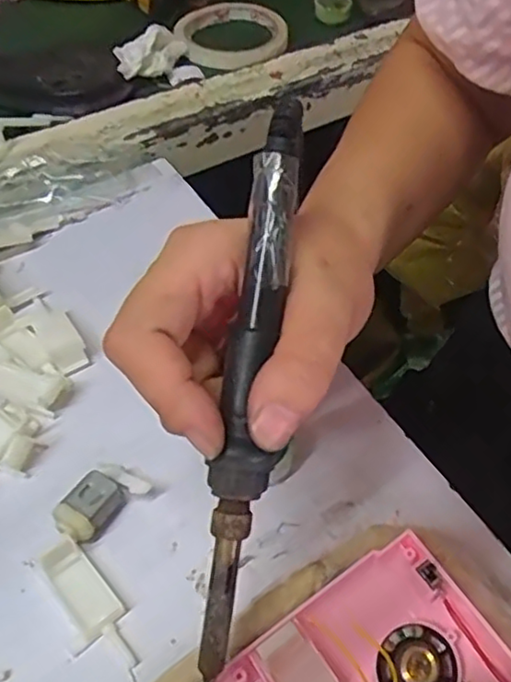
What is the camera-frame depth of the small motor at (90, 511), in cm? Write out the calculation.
Opposite edges: (113, 478), (66, 535)
Real span across the line of sight ≈ 3.3 cm
Span in the image = √((113 − 66)² + (535 − 478)²) = 74 px
Focal length ≈ 630 px
Distance from the camera = focal length × real span / span in the image = 630 × 3.3 / 74 = 28.1 cm
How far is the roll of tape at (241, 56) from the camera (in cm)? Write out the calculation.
Opposite edges: (186, 50), (287, 25)
Real span across the line of sight ≈ 9.0 cm
Span in the image = √((287 − 186)² + (50 − 25)²) = 104 px
Distance from the camera = focal length × real span / span in the image = 630 × 9.0 / 104 = 54.5 cm
